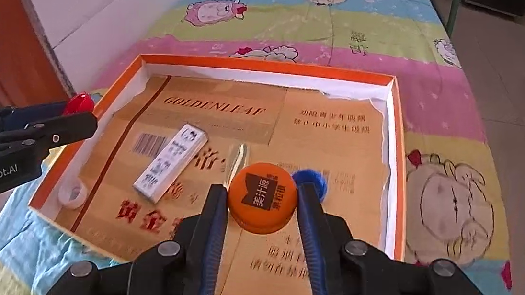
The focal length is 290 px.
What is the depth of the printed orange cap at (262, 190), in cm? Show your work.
True span ≈ 3.0 cm
Edge pixels: (262, 162), (262, 233)
Span in pixels = 233 - 162 = 71 px
Distance = focal length · true span / span in pixels = 290 · 3.0 / 71 = 12.3 cm
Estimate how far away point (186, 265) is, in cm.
7.4
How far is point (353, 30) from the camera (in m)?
0.405
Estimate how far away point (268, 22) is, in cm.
43.7
